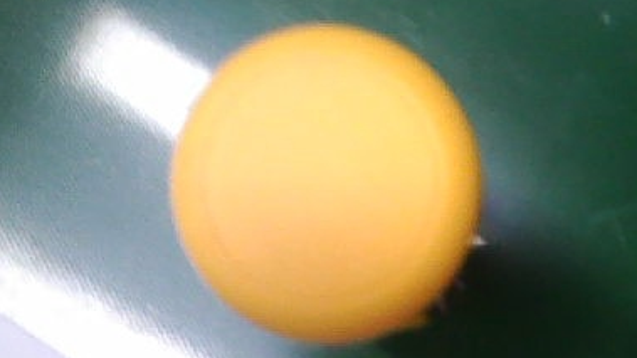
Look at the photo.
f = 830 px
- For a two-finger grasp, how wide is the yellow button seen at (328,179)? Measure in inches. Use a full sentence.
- A gripper closing on the yellow button seen at (328,179) needs an opening of about 1.3 inches.
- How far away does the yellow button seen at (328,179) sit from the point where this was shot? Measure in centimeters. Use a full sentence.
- In camera coordinates, the yellow button seen at (328,179) has a depth of 8.3 centimeters.
